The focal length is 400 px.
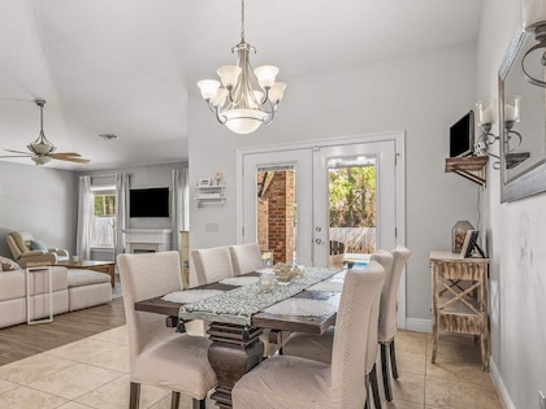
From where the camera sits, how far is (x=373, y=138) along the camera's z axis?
4.39 m

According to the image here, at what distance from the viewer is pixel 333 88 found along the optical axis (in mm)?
4590

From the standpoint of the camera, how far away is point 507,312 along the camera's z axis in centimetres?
246

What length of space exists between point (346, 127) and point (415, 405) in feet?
9.56

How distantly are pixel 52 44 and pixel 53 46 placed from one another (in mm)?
24

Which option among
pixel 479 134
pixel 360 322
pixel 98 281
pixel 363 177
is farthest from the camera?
pixel 98 281

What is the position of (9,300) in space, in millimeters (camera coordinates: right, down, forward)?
(-2880, 1051, 3983)

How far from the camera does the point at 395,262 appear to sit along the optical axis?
7.81ft

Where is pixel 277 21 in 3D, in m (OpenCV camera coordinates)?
(0.02, -1.68, 3.74)

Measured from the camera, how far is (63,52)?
13.5ft

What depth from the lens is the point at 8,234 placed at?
25.9 feet

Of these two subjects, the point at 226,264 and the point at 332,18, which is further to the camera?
the point at 332,18

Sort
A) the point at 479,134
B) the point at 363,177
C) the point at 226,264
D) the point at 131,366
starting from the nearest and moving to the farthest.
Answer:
the point at 131,366 → the point at 226,264 → the point at 479,134 → the point at 363,177

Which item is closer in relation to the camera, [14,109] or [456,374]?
[456,374]

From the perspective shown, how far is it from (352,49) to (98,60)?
2756 millimetres

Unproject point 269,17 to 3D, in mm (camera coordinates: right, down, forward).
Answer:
(-47, -1688, 3680)

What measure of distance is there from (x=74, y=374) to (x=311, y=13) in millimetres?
3568

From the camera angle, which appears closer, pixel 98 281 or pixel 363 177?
pixel 363 177

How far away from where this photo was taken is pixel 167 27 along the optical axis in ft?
12.5

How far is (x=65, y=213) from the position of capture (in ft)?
31.1

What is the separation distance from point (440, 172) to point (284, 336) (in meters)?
2.56

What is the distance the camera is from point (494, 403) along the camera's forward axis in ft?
8.27

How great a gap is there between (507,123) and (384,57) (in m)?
2.31
